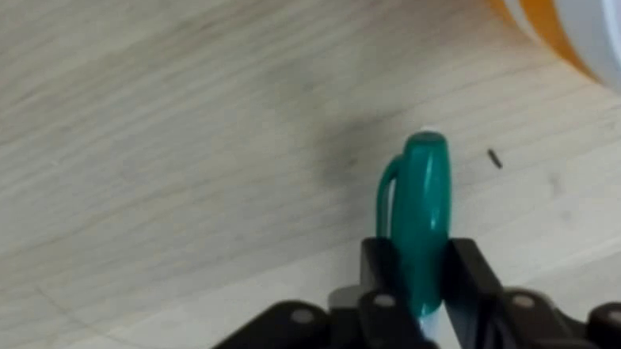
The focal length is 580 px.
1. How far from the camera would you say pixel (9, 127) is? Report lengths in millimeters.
179 millimeters
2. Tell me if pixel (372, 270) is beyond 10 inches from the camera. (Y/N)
N
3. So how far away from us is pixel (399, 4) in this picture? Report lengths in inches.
6.6 inches
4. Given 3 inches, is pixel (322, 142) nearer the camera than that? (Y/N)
N
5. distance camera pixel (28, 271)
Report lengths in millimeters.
199 millimeters
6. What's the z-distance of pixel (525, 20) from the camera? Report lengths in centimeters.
13.6 centimeters
